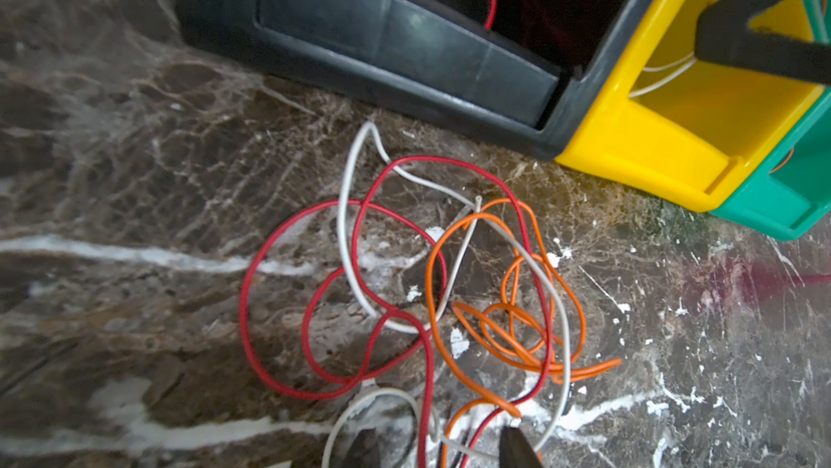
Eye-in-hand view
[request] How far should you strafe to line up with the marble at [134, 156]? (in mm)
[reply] Left 81mm.
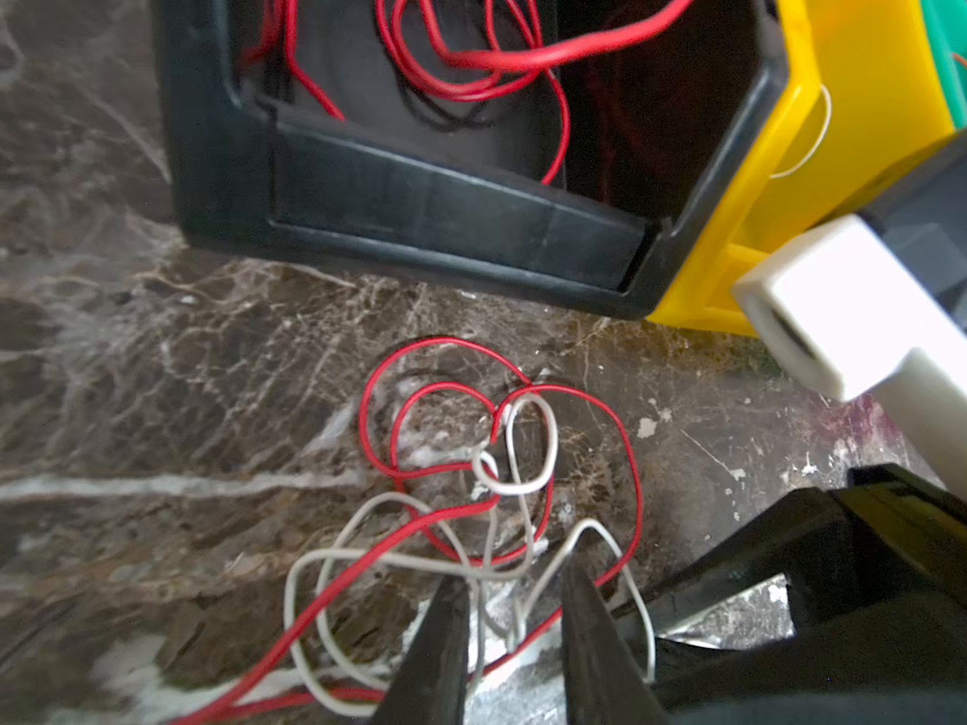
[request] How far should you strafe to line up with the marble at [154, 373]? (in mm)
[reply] Left 82mm.
